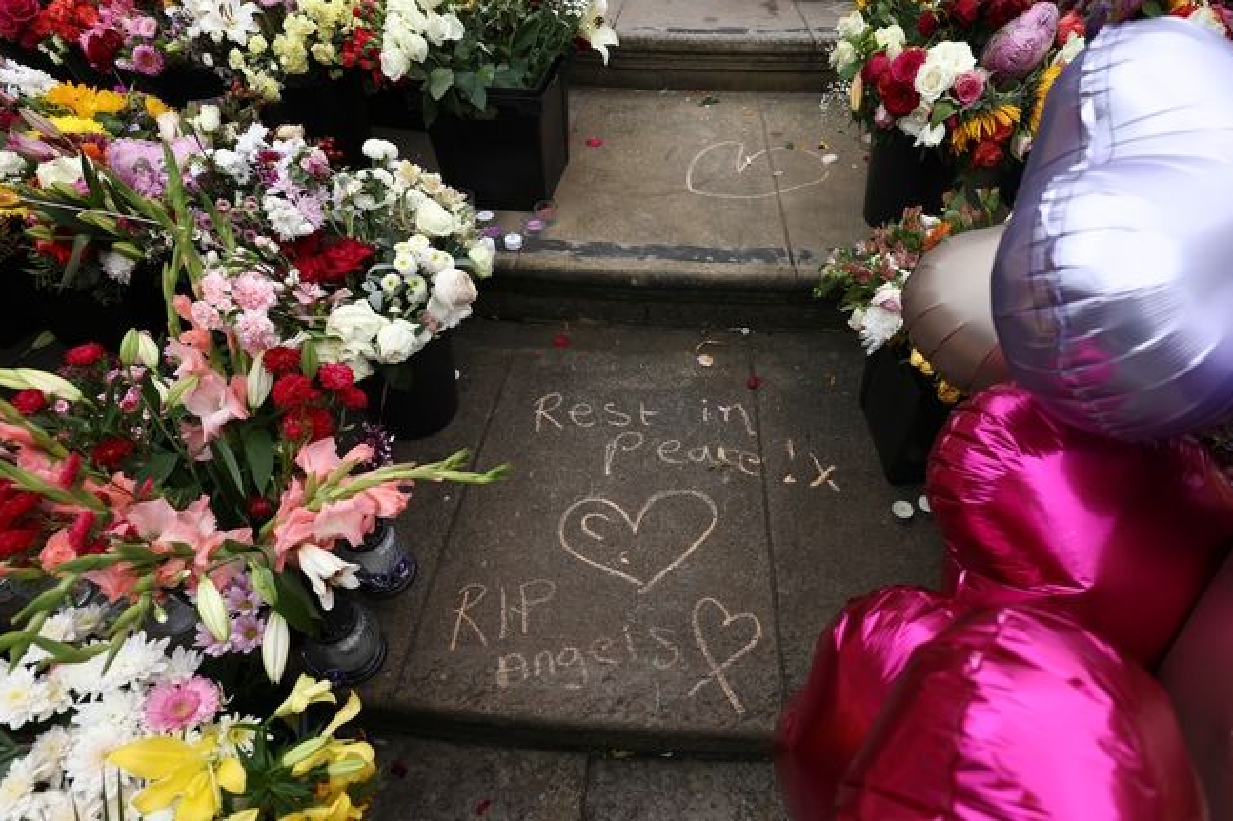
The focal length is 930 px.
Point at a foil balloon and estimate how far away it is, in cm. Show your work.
Pixel: (1161, 239)
Opposite edges: (1131, 437), (1188, 25)
Apparent size = sqrt((1188 - 1131)^2 + (437 - 25)^2) = 416 px
Actual size ≈ 37.3 cm
Distance = focal length * actual size / apparent size = 930 * 37.3 / 416 = 83.4 cm
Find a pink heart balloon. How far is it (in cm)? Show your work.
Pixel: (1077, 519)
Opposite edges: (932, 461), (1211, 572)
Apparent size = sqrt((1211 - 932)^2 + (572 - 461)^2) = 300 px
Actual size ≈ 33.9 cm
Distance = focal length * actual size / apparent size = 930 * 33.9 / 300 = 105.1 cm
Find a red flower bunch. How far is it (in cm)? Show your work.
Pixel: (309, 395)
Opposite edges: (263, 362), (361, 408)
Apparent size = sqrt((361 - 263)^2 + (408 - 362)^2) = 108 px
Actual size ≈ 16.3 cm
Distance = focal length * actual size / apparent size = 930 * 16.3 / 108 = 140.4 cm
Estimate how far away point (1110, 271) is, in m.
0.803
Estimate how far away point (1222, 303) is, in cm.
80.9
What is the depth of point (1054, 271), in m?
0.826
